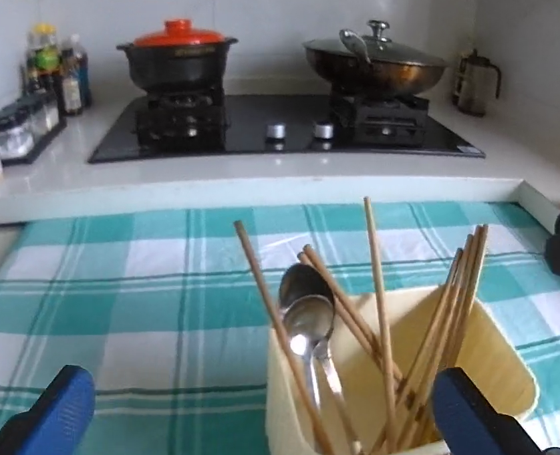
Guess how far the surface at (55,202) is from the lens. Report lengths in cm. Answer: 57.7 cm
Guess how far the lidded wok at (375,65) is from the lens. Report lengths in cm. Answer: 72.8 cm
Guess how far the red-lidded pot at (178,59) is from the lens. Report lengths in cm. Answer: 72.3 cm
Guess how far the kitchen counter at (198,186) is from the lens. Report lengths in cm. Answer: 60.5 cm
